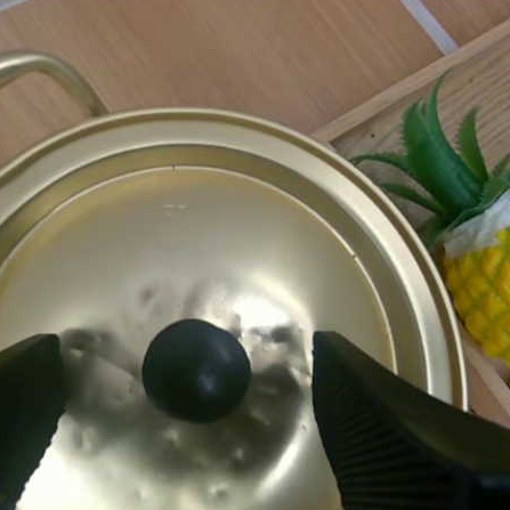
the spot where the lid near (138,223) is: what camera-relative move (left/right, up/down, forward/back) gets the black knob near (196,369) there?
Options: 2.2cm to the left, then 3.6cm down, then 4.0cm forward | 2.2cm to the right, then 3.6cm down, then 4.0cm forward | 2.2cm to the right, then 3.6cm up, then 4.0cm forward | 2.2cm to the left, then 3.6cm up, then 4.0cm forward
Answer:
2.2cm to the left, then 3.6cm up, then 4.0cm forward
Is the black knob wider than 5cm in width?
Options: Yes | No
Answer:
No
